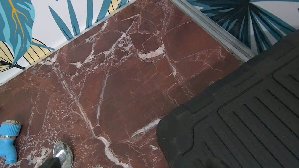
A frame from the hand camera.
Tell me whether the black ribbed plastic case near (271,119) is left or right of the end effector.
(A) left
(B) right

(B) right

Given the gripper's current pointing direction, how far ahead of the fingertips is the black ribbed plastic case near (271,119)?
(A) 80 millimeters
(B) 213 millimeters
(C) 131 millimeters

(A) 80 millimeters

